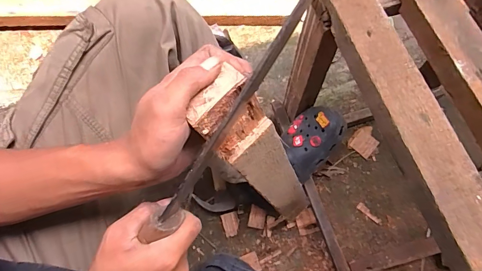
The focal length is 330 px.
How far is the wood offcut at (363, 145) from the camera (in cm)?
82.8
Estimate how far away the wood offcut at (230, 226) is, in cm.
74.4
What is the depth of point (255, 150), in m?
0.41
